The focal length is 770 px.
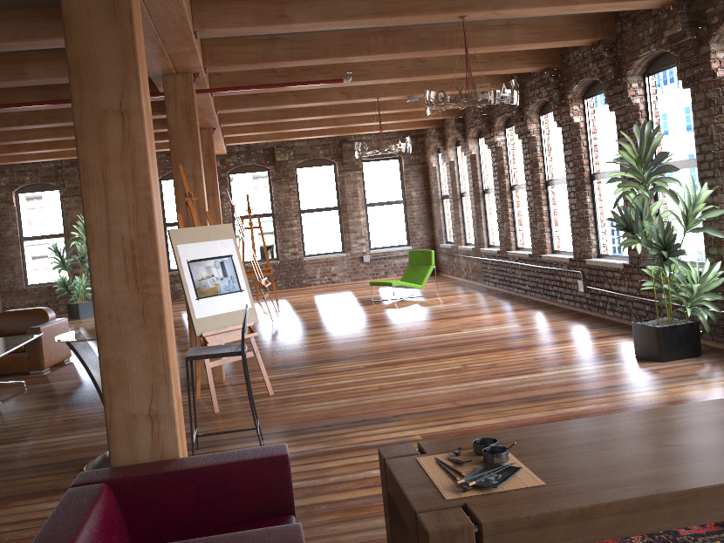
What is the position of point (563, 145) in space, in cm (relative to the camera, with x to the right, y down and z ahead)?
(259, -163, 990)

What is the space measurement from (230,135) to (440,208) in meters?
5.39

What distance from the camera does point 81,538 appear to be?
255 cm

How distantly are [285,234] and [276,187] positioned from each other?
1.03 m

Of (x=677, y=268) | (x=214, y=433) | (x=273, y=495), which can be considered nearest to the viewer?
(x=273, y=495)

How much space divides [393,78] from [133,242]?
6.55m

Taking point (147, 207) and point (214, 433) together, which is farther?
point (214, 433)

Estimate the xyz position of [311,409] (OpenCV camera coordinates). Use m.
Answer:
(-0.41, 1.11, 6.32)

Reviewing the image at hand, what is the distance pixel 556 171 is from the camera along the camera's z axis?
10677mm

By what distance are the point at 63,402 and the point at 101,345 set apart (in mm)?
4770

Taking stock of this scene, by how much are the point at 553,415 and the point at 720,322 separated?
2.51 metres

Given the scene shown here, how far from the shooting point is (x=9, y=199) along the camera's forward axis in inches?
629

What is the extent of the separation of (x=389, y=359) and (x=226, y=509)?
4998 mm

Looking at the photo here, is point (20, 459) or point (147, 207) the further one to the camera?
point (20, 459)

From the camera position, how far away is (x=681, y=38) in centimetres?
673

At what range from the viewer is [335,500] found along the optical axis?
14.0ft

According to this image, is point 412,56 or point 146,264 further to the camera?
point 412,56

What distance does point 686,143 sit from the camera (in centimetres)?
750

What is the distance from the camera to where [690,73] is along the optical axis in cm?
689

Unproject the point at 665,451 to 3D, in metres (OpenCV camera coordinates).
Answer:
(1.12, 0.66, 2.91)

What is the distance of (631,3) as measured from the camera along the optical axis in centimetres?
665

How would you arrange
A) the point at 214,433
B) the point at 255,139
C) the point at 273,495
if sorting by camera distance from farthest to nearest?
the point at 255,139 > the point at 214,433 > the point at 273,495

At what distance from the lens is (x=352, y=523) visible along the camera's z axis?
12.9ft
